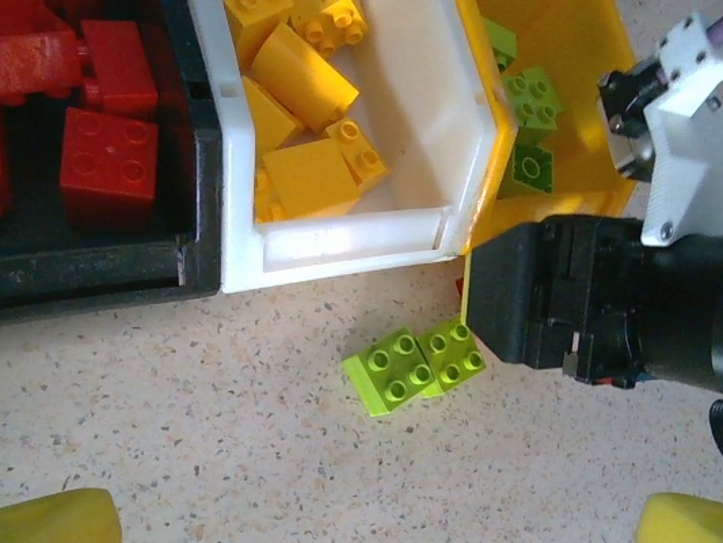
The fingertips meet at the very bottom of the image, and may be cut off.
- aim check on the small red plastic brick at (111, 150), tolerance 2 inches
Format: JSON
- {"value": false}
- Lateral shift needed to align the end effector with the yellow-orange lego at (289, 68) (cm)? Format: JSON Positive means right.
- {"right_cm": -4.2}
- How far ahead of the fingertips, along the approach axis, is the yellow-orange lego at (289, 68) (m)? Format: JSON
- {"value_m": 0.207}
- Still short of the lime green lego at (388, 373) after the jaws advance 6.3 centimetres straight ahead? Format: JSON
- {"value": true}
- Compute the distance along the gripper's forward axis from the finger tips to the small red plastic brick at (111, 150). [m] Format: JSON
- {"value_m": 0.132}
